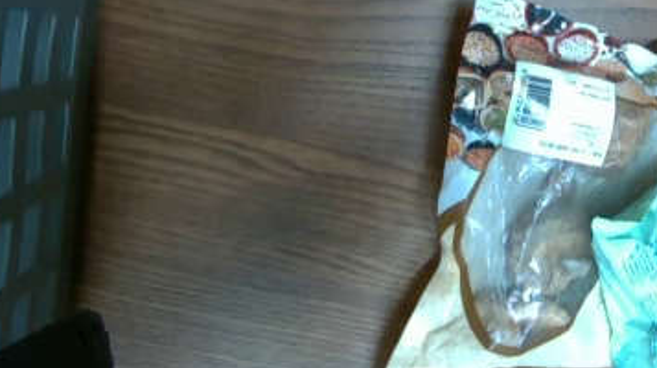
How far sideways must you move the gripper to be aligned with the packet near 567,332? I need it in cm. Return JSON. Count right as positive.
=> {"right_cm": 7}
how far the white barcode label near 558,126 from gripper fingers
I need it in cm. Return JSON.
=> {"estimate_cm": 19}
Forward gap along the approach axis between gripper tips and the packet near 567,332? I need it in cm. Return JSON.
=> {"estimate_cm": 15}
